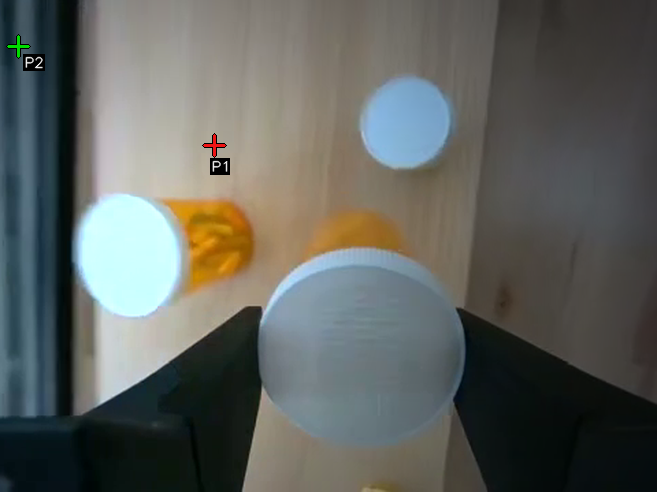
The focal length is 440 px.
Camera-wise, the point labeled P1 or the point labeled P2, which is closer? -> the point labeled P1
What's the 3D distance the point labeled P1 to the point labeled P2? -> ~0.179 m
